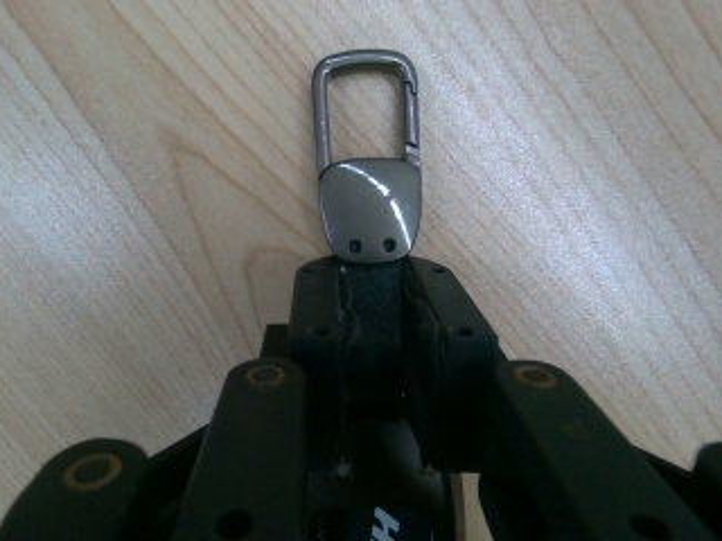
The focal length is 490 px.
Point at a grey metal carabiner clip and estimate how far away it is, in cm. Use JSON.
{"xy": [371, 185], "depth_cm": 8.4}
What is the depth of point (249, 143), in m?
0.105
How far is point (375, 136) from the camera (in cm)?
10.5
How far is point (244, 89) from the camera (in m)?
0.104
